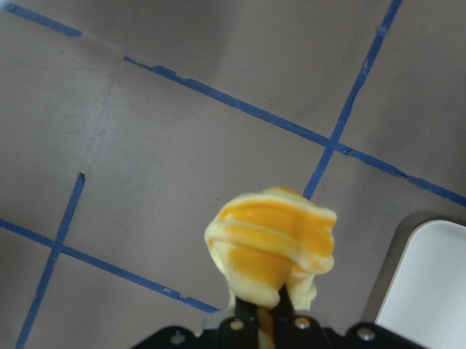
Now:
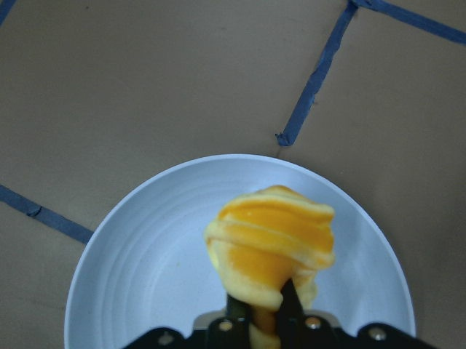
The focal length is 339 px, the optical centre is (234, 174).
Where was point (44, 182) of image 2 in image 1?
out of view
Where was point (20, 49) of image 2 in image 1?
out of view
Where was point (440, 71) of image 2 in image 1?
out of view
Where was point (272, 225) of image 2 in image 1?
moved
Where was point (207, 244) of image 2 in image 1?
moved
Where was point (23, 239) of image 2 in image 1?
[9, 26]
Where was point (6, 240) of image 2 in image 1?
out of view
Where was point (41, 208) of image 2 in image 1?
[16, 5]
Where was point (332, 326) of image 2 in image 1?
on the gripper
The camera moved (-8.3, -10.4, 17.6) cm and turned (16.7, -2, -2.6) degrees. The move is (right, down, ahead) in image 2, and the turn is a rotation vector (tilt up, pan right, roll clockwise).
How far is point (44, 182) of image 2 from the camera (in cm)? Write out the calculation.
Match in image 1: out of view, so can't triangulate
Depth by eye ≈ 23.7 cm
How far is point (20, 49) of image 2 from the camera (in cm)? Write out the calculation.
Match in image 1: out of view, so can't triangulate
Depth by eye ≈ 25.4 cm
